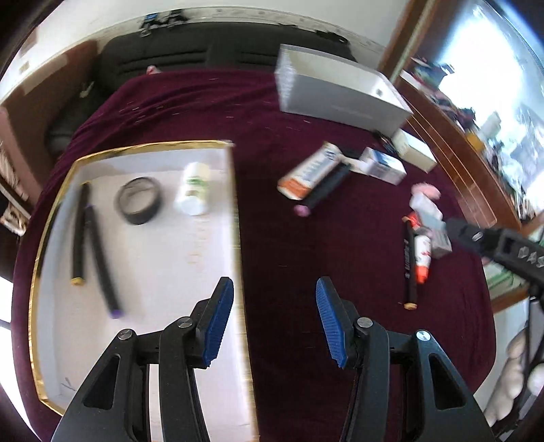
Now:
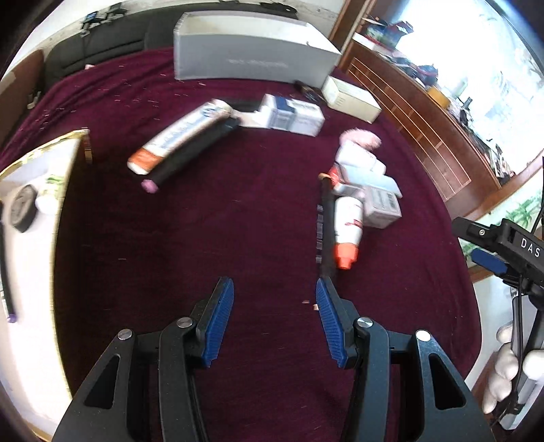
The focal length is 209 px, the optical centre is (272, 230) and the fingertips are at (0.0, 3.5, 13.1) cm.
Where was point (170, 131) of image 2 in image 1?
[306, 165]
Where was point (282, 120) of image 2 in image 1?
[379, 171]
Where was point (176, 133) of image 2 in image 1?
[312, 169]
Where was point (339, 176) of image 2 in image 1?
[417, 220]
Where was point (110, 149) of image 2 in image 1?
[245, 166]
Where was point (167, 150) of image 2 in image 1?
[311, 183]
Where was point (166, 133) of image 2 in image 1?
[303, 167]
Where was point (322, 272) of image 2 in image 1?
[409, 285]
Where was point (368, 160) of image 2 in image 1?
[433, 209]
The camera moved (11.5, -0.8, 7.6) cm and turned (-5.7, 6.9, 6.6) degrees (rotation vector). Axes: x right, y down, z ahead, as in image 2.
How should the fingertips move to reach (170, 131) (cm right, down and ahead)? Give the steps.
Match in image 1: (306, 165)
Lens distortion: too large to triangulate
Estimated depth ≈ 18.9 cm
Right of the camera ≈ -11.2 cm
Down from the camera ≈ -10.8 cm
From the fingertips = (right, down, depth) − fingertips = (-11.2, -10.8, 18.9) − (0.0, 3.5, 13.1) = (-11.2, -14.3, 5.8) cm
Would the fingertips close on that exact spot? no
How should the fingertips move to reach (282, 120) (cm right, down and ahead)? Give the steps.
Match in image 1: (379, 171)
Lens distortion: too large to triangulate
Estimated depth ≈ 24.1 cm
Right of the camera ≈ 1.3 cm
Down from the camera ≈ -14.1 cm
From the fingertips = (right, down, depth) − fingertips = (1.3, -14.1, 24.1) − (0.0, 3.5, 13.1) = (1.3, -17.6, 11.0) cm
Would the fingertips close on that exact spot? no
